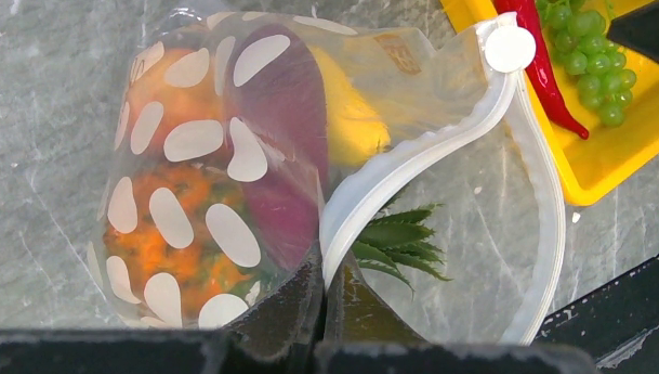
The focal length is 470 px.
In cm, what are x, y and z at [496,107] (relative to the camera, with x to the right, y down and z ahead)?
(5.5, -2.6, 15.1)

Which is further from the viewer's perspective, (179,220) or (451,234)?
(451,234)

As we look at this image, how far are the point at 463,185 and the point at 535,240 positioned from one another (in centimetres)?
8.7

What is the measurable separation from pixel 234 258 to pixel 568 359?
0.168 m

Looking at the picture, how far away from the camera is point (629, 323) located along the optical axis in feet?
1.413

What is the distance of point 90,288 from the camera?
0.322 meters

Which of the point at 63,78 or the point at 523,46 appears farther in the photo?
the point at 63,78

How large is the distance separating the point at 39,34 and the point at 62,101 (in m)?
0.045

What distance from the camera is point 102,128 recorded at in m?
0.325

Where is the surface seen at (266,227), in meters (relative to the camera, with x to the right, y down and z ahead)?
(-0.024, 0.015, 0.181)

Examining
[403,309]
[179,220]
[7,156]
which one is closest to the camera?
[179,220]

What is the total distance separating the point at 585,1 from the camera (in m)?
0.391

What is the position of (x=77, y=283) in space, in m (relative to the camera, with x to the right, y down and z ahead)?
(-0.170, 0.065, 0.320)

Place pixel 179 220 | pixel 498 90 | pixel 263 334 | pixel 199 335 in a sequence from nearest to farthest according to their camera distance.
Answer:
pixel 199 335 < pixel 263 334 < pixel 498 90 < pixel 179 220

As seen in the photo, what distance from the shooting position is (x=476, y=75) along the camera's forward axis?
16.5cm

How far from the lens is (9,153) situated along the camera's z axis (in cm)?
31.1

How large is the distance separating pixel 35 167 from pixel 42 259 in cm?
6.1

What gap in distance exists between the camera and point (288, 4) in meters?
0.355

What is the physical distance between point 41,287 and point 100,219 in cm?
5.7

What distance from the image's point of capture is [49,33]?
317 millimetres

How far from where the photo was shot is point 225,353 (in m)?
0.036

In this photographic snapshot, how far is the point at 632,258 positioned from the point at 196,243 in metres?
0.424

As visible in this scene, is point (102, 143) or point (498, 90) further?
point (102, 143)
